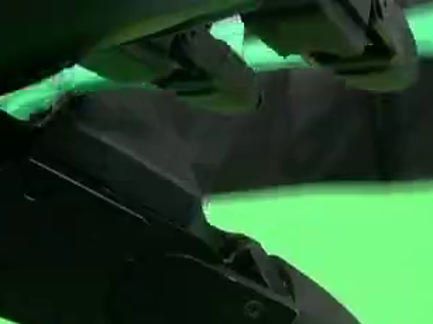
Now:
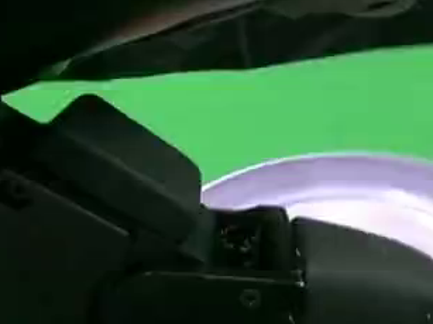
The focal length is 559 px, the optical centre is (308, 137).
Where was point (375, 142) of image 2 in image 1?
out of view
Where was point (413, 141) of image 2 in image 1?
out of view
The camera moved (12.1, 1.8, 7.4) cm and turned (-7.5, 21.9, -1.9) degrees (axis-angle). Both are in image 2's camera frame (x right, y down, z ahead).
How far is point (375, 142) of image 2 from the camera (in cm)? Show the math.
In image 1: out of view, so can't triangulate
Estimated depth: about 38.6 cm
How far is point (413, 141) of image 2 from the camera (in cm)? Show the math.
In image 1: out of view, so can't triangulate
Estimated depth: about 38.7 cm
